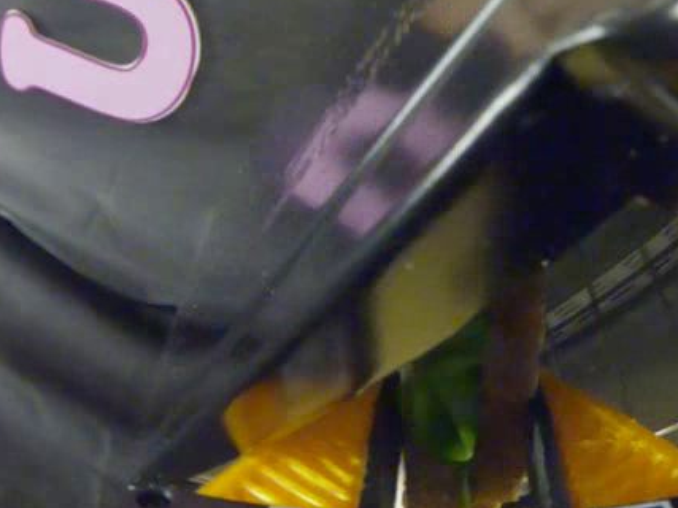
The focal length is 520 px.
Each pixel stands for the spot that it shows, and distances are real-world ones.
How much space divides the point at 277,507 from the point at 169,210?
28.84 inches

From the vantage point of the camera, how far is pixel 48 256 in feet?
2.718

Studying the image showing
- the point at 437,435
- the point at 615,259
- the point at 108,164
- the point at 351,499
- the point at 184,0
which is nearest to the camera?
the point at 351,499

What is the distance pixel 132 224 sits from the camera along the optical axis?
31.18 inches

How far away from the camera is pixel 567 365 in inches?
9.60

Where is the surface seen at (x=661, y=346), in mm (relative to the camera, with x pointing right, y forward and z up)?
(137, 195, -53)

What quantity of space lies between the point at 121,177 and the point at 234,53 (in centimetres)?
30.0

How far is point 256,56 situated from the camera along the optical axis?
1.761 feet

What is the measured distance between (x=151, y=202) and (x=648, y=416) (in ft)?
2.351

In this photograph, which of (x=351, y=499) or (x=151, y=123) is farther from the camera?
(x=151, y=123)

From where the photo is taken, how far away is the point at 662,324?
0.197m

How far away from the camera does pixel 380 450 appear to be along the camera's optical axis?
0.349ft

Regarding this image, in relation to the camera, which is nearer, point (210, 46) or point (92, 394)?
point (210, 46)

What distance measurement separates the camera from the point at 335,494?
0.091m

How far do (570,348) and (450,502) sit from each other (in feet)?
0.509

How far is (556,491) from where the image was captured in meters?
0.083

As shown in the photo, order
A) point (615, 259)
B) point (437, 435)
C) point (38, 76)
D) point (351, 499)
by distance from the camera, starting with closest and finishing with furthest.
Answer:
point (351, 499) → point (437, 435) → point (615, 259) → point (38, 76)

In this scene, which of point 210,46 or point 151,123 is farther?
point 151,123

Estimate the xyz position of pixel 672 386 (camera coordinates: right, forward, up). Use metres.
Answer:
(0.135, 0.182, -0.072)

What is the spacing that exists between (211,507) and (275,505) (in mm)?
12

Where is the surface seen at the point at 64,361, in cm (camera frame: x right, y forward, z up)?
(-46.9, 77.3, -22.1)

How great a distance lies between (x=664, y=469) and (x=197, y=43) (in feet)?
1.947

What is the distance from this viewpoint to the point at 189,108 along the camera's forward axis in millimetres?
611
